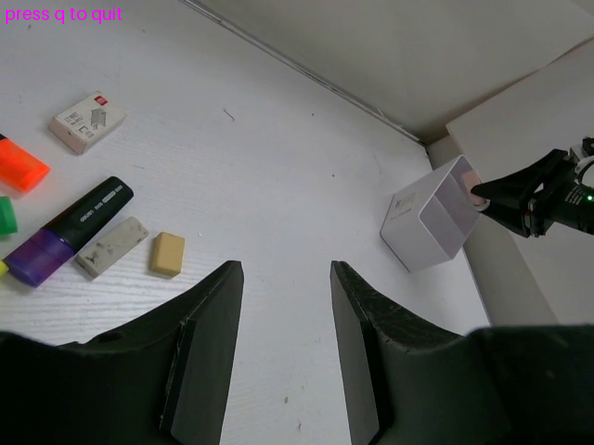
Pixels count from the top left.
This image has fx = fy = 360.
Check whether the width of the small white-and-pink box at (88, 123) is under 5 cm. Yes.
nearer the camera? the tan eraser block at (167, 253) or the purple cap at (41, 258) The purple cap, it seems.
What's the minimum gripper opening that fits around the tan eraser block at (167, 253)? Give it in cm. Somewhere near 2.6 cm.
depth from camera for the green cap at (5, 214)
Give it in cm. That's 22.8 cm.
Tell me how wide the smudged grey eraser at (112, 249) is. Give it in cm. I'd estimate 2.1 cm.
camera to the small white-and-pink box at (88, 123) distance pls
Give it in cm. Its depth is about 29.3 cm.
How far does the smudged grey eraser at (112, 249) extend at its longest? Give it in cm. Around 5.5 cm long.
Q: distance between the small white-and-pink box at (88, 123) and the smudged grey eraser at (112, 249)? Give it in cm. I'd say 10.9 cm.
